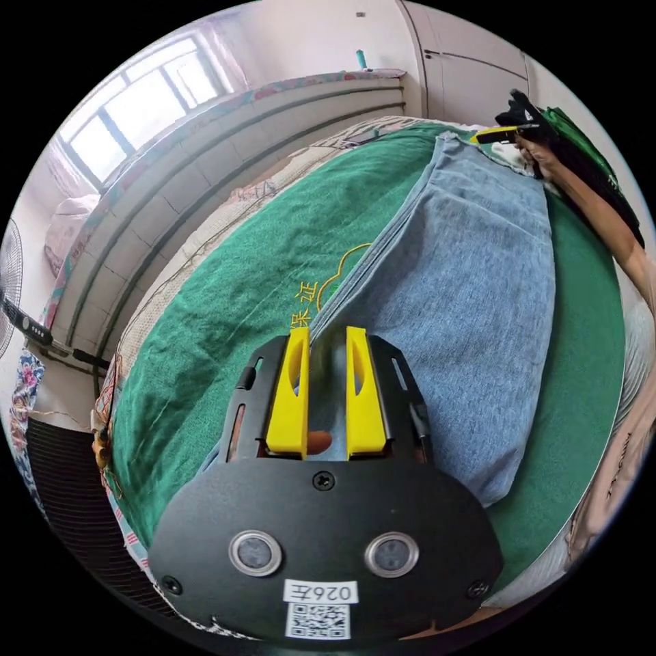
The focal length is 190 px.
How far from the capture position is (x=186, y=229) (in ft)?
2.658

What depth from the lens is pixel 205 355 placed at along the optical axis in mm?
256

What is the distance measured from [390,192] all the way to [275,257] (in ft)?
0.796

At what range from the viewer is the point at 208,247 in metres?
0.374

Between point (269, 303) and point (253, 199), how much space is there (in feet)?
1.153

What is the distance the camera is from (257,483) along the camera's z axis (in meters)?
0.044

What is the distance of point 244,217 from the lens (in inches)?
14.79

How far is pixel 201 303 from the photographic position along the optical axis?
0.906 ft

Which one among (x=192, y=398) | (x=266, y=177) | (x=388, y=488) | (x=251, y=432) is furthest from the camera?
(x=266, y=177)

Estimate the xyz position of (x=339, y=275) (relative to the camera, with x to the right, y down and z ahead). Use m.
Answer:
(0.014, -0.077, 0.247)

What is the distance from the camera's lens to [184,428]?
0.776 feet

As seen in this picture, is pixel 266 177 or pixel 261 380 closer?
pixel 261 380

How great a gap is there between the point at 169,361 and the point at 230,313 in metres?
0.154

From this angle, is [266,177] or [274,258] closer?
[274,258]

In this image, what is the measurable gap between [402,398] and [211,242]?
49.5cm

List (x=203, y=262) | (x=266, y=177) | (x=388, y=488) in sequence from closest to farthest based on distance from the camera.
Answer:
(x=388, y=488) → (x=203, y=262) → (x=266, y=177)

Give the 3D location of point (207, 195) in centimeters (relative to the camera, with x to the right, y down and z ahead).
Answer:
(-68.9, -78.0, 78.3)

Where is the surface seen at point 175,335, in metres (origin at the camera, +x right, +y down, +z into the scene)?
(-0.270, 0.002, 0.275)

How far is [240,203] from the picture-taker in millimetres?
413

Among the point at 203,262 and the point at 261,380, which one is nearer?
the point at 261,380

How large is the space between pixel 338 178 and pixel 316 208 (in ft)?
0.360

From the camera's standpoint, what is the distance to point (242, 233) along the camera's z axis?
0.311 m

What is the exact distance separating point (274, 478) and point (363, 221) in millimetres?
327
